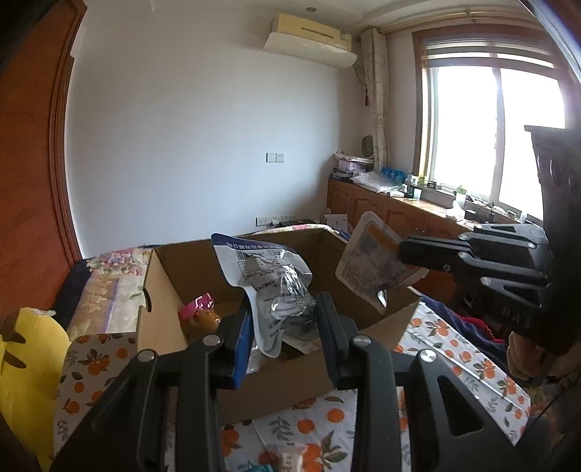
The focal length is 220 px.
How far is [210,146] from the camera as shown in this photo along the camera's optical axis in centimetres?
162.1

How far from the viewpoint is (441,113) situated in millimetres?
1359

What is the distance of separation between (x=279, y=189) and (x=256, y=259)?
1.965 meters

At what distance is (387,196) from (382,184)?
14.5 cm

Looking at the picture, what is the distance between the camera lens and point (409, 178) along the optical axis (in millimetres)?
1640

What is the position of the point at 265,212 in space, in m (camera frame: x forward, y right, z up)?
(2.063, -0.221, 0.264)

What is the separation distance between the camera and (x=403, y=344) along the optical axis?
300 millimetres

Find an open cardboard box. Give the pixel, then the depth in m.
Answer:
[163, 276], 0.293 m

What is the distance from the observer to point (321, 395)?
227mm

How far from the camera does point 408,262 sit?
5.40 inches

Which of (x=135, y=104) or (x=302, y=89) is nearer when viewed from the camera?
(x=135, y=104)

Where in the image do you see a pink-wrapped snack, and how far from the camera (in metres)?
[202, 309], 0.296 metres

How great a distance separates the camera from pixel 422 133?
1.466 metres

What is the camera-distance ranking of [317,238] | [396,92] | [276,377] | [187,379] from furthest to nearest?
[396,92] → [317,238] → [276,377] → [187,379]

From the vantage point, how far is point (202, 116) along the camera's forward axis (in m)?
1.487

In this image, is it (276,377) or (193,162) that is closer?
(276,377)

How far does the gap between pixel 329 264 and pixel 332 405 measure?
0.804ft

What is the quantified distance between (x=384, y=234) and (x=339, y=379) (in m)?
0.106

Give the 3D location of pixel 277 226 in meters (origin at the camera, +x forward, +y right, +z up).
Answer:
(2.178, -0.108, 0.142)

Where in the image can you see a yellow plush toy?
[25,363]
